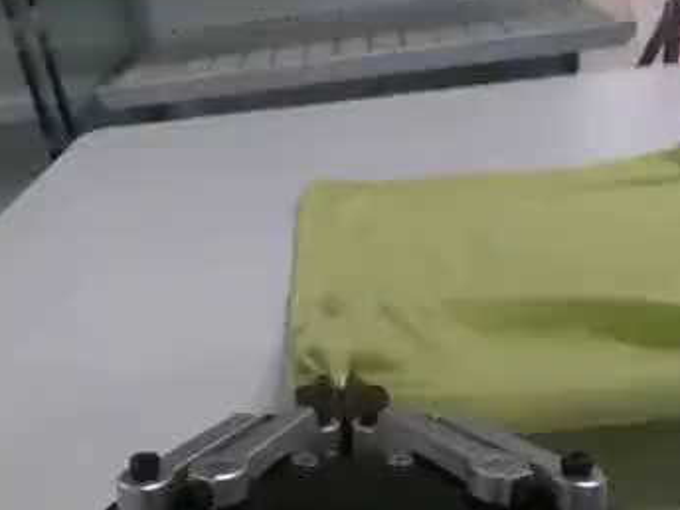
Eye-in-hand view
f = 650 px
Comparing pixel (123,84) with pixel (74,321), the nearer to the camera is pixel (74,321).
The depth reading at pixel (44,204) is 52.7 centimeters.
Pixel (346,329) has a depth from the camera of 31.1 centimeters.
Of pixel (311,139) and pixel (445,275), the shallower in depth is pixel (445,275).
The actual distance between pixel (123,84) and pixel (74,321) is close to 86.1 centimeters.
